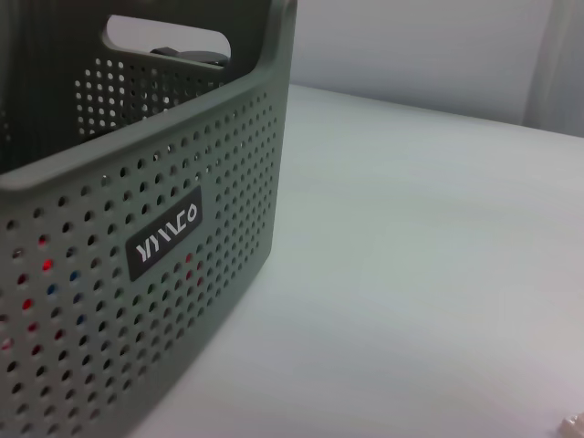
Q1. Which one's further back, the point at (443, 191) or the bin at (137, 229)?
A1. point at (443, 191)

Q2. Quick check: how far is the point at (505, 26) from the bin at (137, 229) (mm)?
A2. 667

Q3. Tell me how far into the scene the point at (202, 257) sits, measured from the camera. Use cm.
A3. 28.8

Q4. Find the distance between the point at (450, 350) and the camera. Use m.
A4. 0.350

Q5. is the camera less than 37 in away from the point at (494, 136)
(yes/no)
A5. yes

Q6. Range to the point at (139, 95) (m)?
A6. 0.439

